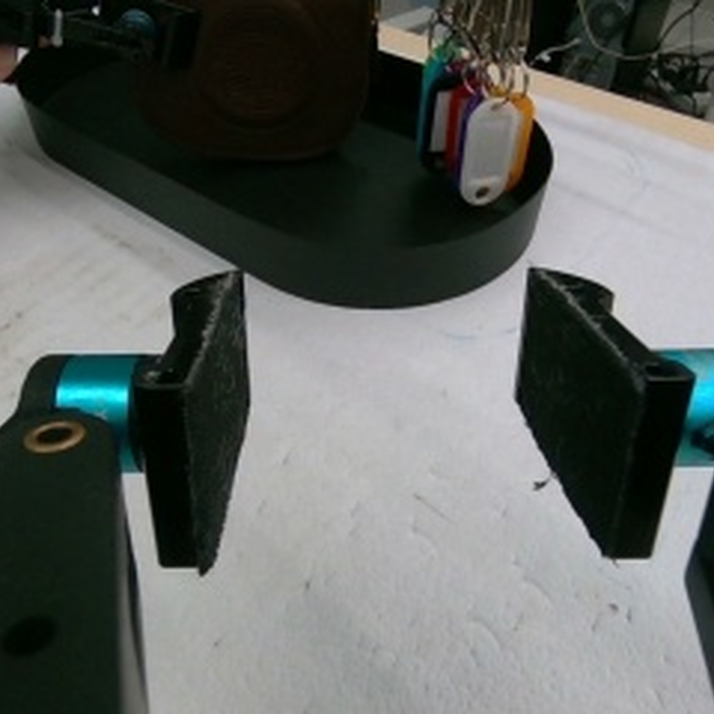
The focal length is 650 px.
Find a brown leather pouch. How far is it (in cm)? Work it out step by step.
Position in the image: (260, 102)
Edge pixels: (135, 80), (367, 80)
Apparent size = 367 - 135 = 232 px
Physical size: about 10.5 cm
Depth = focal length * physical size / apparent size = 650 * 10.5 / 232 = 29.4 cm
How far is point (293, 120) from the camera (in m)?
0.304
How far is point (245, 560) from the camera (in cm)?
18.5
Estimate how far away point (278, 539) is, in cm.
18.9
